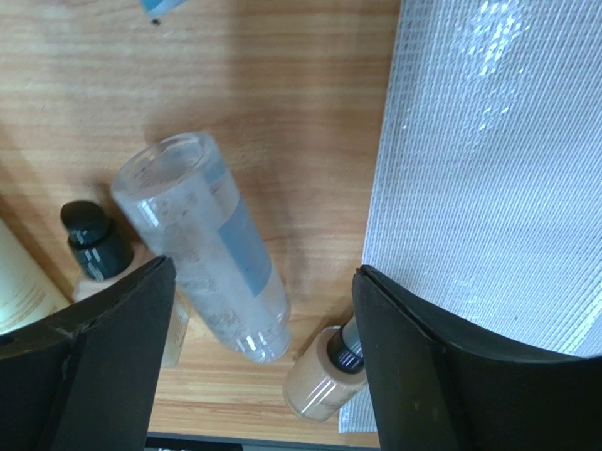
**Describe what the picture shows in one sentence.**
Two dark gripper fingers reach over a wooden surface holding a clear cylindrical container, small beige bottles with black caps, a cream-coloured container at the left edge, and a translucent mesh-textured sheet or pouch on the right.

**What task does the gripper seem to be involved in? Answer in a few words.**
Sorting or packing cosmetics

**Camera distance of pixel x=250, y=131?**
153 millimeters

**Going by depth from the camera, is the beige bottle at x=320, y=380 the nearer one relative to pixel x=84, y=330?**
no

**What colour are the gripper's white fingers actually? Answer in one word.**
Black

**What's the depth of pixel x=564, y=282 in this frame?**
205 millimeters

